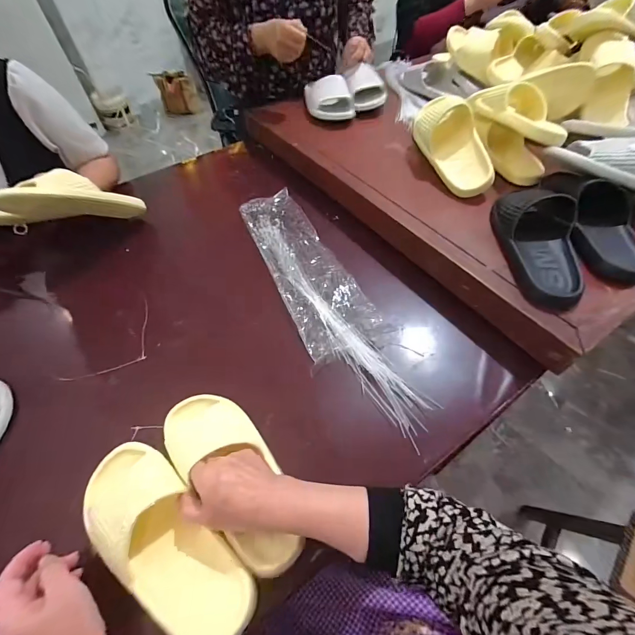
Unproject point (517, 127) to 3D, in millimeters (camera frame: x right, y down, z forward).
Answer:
(404, -384, 668)

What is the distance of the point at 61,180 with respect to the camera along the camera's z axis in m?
0.619

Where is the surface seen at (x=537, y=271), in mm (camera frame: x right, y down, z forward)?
(344, -72, 519)

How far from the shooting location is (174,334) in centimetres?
57.3

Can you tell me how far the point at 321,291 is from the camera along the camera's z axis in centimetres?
60.4

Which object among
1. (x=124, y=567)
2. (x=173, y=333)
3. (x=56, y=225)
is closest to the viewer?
(x=124, y=567)

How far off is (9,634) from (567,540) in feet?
4.619

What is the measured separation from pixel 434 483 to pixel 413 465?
82.2 centimetres

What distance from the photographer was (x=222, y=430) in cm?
46.1

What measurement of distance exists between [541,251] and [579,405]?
1.155m

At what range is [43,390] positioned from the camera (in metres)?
0.526

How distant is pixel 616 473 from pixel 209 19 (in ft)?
6.141

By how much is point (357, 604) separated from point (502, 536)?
32.6cm

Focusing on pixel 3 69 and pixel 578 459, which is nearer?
pixel 3 69

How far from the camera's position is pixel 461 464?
3.724 ft

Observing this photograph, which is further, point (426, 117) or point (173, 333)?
point (426, 117)

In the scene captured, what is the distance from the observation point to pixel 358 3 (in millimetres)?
991

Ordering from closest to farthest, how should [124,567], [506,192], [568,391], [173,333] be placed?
[124,567] → [173,333] → [506,192] → [568,391]

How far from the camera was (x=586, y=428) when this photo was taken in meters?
1.200

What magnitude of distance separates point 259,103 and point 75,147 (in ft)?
1.693

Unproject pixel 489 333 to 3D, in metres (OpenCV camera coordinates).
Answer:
(0.290, 0.027, 0.558)

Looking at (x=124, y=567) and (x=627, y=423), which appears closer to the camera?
(x=124, y=567)

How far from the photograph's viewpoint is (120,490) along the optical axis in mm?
397
